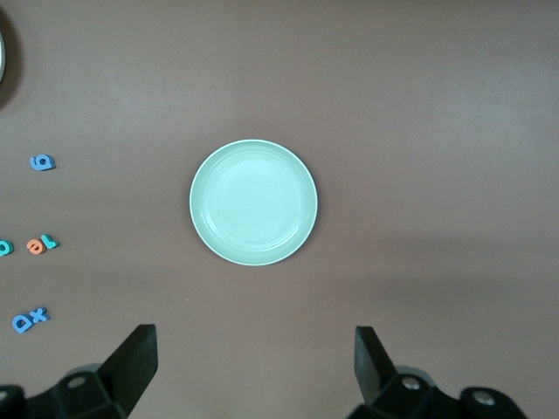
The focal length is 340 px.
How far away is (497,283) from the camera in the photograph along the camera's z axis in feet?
1.814

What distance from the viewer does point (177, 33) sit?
0.513 m

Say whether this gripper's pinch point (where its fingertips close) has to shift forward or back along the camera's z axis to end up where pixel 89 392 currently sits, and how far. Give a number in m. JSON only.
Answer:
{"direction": "back", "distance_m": 0.063}

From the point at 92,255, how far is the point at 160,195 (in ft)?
0.532

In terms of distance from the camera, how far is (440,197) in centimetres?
53.7

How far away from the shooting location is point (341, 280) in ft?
1.843

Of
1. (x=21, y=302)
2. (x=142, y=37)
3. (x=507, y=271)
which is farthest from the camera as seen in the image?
(x=21, y=302)

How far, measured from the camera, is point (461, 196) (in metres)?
0.535

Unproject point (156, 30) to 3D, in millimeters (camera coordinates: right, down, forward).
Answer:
(-191, -277, 513)

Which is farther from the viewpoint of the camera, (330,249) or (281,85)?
(330,249)

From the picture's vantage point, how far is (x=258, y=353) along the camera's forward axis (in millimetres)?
588

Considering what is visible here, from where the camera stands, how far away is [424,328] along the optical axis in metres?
0.569

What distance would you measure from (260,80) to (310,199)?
198mm

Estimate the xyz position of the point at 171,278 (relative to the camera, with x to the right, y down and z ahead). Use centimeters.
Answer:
(-18.7, 11.4, 57.3)

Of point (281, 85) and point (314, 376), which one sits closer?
point (281, 85)

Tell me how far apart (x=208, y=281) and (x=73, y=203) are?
0.259 m

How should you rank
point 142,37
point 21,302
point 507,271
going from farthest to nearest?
point 21,302 → point 507,271 → point 142,37

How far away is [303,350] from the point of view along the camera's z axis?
58.4cm

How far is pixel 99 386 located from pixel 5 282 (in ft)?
2.108

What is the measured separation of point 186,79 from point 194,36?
2.59 inches

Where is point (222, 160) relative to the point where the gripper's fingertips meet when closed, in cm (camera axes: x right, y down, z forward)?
(-8.2, -13.9, 36.3)

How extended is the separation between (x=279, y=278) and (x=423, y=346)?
27.4 centimetres

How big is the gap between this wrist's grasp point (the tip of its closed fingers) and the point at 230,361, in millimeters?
482

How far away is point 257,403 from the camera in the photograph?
0.603 m

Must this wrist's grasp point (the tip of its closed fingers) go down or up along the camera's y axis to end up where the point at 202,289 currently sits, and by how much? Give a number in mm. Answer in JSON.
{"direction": "down", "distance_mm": 74}

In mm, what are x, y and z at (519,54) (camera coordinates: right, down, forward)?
(356, -234, 501)

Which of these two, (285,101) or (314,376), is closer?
(285,101)
